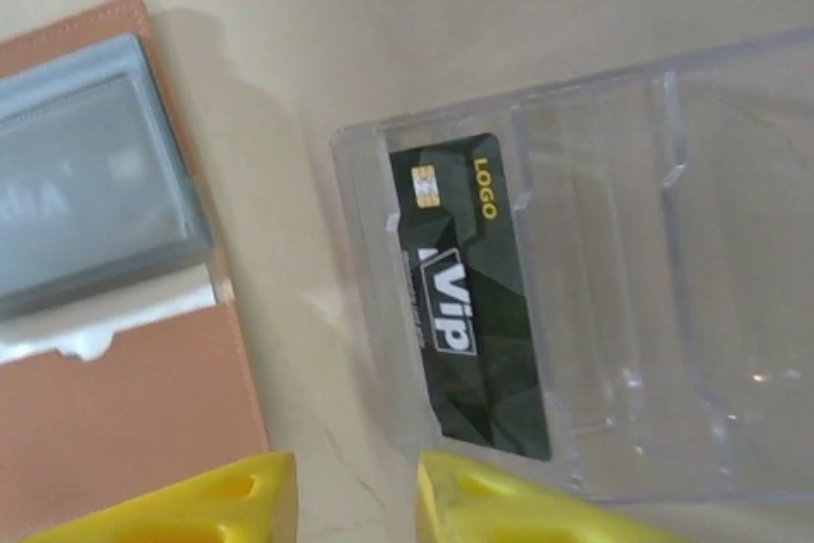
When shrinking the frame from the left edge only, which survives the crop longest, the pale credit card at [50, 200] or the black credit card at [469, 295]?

the black credit card

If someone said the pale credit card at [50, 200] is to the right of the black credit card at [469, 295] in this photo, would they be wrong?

yes

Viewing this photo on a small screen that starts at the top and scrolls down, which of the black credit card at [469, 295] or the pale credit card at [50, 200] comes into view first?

the pale credit card

